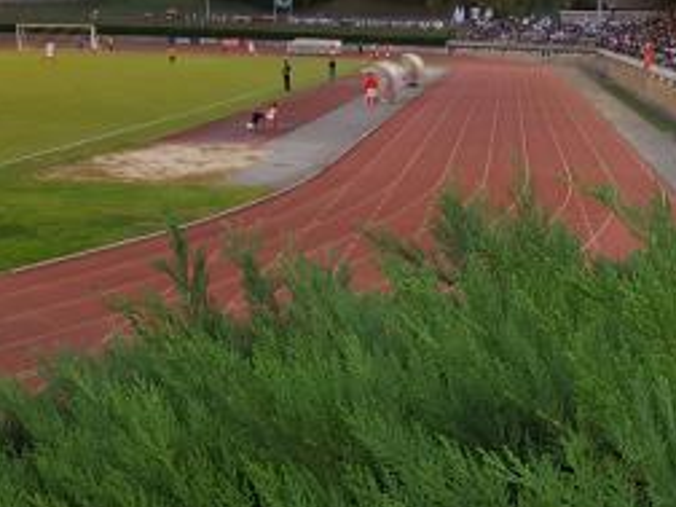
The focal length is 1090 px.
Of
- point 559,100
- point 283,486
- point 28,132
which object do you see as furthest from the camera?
point 559,100

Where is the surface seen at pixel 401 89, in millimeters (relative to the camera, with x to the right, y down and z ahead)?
(3247, -8378, 55927)

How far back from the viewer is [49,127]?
4241 centimetres

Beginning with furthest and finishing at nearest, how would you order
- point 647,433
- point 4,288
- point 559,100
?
point 559,100, point 4,288, point 647,433

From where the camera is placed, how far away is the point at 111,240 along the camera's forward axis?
24.3m

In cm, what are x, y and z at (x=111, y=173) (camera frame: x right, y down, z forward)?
(-645, -234, 3288)

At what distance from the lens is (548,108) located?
52.3 meters

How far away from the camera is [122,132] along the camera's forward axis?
41471 millimetres

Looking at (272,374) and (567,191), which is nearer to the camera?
(272,374)

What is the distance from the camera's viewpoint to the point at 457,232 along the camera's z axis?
607 cm

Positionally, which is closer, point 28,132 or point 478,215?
point 478,215

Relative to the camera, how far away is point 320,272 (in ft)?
19.1

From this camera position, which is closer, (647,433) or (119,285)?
(647,433)

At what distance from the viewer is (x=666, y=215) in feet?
16.4

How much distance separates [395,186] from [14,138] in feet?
49.8

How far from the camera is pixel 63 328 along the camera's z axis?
727 inches

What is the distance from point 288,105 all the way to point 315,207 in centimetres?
2400

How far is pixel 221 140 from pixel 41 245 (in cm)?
1672

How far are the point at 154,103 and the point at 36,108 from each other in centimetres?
553

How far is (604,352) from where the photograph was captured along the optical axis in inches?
132

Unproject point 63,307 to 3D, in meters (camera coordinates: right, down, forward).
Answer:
(-4.61, 0.90, 19.55)

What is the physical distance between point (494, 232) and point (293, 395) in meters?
2.33

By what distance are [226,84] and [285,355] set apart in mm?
57618
